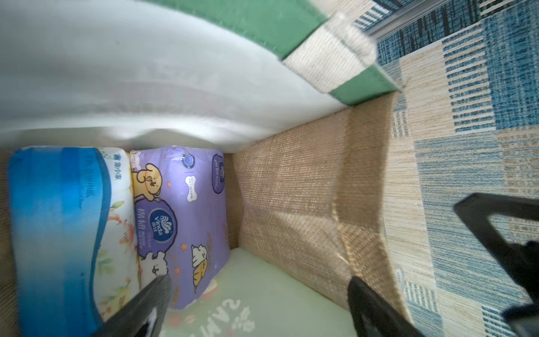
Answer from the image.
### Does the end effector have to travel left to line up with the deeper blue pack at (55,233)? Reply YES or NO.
YES.

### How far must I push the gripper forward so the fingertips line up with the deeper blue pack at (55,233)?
1.1 inches.

